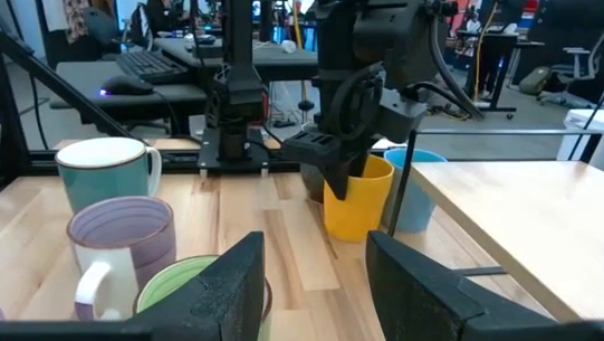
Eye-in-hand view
Calculate the distance from the spot at pixel (582, 37) to the spot at pixel (87, 53). (Unit: centimeters) Roughly is fine. Answer: 502 centimeters
How much extra distance from the camera does the spot at pixel (87, 53) have compared with the spot at pixel (253, 221), in centimeters? Roughly is fine. Answer: 297 centimeters
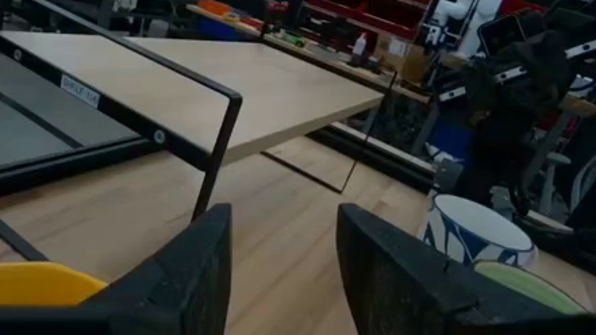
Calculate the distance from the spot at pixel (499, 119) to the spot at pixel (57, 274). (Unit: centimeters) Roughly is fine. Answer: 60 centimeters
How much extra distance from the camera does the spot at pixel (561, 73) have compared with the spot at pixel (57, 274), in centimeters? Roughly is fine. Answer: 32 centimeters
